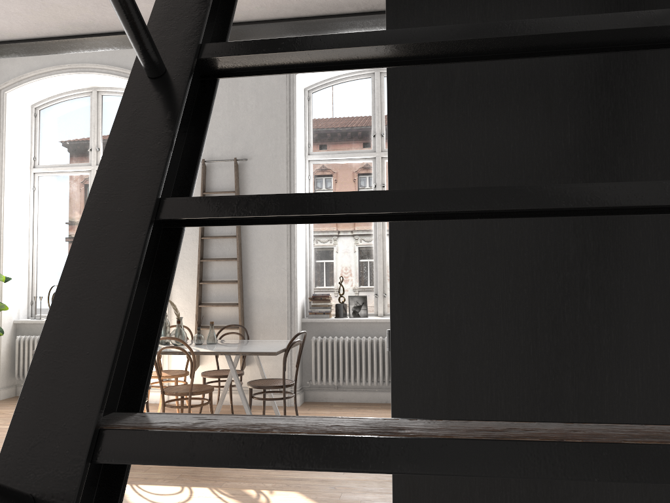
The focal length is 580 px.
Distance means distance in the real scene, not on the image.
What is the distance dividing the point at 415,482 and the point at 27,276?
24.8 feet

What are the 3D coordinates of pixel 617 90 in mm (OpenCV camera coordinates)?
(550, -324, 1131)

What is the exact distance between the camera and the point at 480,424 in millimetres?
499

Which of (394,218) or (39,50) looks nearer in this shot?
(394,218)

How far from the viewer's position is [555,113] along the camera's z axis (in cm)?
115

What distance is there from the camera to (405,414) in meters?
1.16

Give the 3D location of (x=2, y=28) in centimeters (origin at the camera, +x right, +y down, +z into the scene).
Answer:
(-147, -101, 257)

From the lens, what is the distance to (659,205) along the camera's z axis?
1.94 ft

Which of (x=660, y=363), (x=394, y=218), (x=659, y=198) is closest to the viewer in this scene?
(x=659, y=198)

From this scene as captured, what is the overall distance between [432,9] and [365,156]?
5779 mm

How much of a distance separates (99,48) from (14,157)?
5.39 meters

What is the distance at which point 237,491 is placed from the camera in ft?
12.3

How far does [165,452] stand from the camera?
475 mm

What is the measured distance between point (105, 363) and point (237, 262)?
6.05m

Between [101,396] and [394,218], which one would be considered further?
[394,218]

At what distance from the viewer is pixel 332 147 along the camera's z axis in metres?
7.04

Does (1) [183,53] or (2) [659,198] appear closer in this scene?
(2) [659,198]

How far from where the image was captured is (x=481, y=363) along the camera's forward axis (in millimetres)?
1142

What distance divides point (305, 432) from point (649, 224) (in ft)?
3.00

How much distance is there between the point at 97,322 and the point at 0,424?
6.21 m

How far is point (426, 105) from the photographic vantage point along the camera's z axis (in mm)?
1183

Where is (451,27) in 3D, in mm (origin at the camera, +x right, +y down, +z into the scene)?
(138, -272, 692)

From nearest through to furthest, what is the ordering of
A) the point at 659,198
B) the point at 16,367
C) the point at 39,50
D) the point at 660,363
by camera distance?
the point at 659,198 < the point at 660,363 < the point at 39,50 < the point at 16,367
